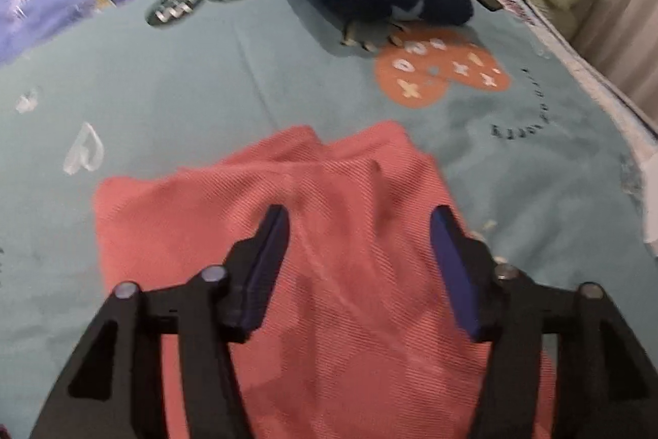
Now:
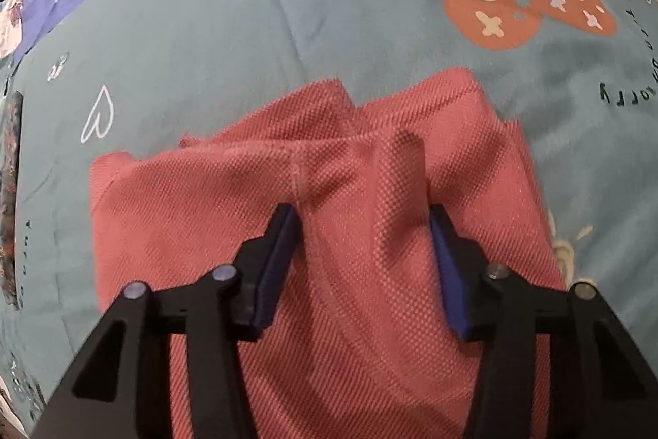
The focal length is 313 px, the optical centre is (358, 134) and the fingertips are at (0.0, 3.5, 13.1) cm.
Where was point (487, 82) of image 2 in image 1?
[409, 129]
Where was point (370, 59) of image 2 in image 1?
[324, 117]
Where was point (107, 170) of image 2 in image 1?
[114, 191]
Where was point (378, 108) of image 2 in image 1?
[339, 146]
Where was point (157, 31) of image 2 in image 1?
[138, 81]
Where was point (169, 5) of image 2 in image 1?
[147, 59]
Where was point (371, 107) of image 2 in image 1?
[333, 145]
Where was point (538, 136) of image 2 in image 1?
[446, 163]
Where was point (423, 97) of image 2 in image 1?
[368, 139]
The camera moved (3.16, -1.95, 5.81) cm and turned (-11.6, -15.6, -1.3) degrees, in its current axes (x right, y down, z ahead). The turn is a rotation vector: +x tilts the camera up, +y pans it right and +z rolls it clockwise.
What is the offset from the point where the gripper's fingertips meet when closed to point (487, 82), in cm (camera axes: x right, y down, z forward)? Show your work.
Match in image 1: (409, 129)
Lens distortion: too large to triangulate
Depth ≈ 15.1 cm
Right of the camera ≈ 6.7 cm
Down from the camera ≈ -2.7 cm
From the fingertips = (right, down, depth) − fingertips = (6.7, -2.7, 15.1) − (0.0, 3.5, 13.1) = (6.7, -6.2, 2.0) cm
Between the fingers? no
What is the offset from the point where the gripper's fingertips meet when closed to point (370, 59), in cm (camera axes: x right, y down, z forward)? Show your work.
Match in image 1: (324, 117)
Lens distortion: small
With the camera's turn undone = (324, 117) rotated by (11.6, 15.6, 1.3) degrees = (412, 51)
Disparity in x = 412 − 370 = 42 px
Pixels from centre = 412 − 358 = 54 px
Depth = (focal length × move right − pixels from centre × move ahead) / disparity = (313 × 3.16 − 54 × 5.81) / 42 = (989.08 − 313.74) / 42 = 675.34 / 42 = 16.1 cm
Right of the camera = (x − centre x) × depth / focal length = (370 − 358) × 16.1 / 313 = 0.6 cm
Down from the camera = (y − centre y) × depth / focal length = (59 − 134) × 16.1 / 313 = -3.9 cm
From the fingertips = (right, down, depth) − fingertips = (0.6, -3.9, 16.1) − (0.0, 3.5, 13.1) = (0.6, -7.4, 3.0) cm
Between the fingers? no
